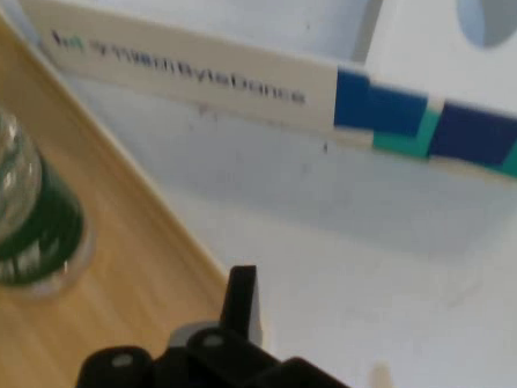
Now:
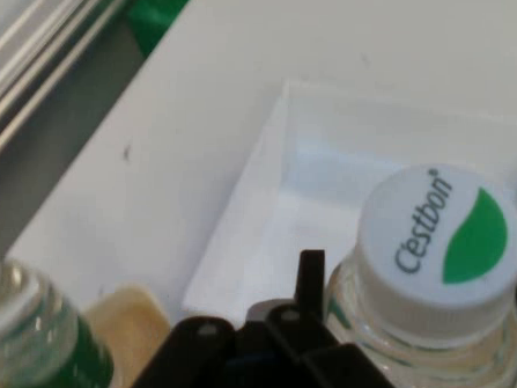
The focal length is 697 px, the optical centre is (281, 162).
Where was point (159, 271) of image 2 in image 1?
out of view
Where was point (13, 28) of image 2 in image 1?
out of view
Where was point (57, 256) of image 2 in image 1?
out of view
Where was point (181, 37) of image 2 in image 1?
out of view
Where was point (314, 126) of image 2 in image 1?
out of view
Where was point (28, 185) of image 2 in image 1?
out of view
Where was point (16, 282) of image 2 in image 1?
out of view
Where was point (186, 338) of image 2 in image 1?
on the gripper
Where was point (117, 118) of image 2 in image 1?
out of view
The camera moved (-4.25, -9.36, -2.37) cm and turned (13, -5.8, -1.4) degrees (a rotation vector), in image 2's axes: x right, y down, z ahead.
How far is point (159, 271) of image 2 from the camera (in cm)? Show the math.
In image 1: out of view, so can't triangulate
Estimated depth ≈ 52.9 cm
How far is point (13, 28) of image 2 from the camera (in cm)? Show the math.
In image 1: out of view, so can't triangulate
Estimated depth ≈ 75.2 cm
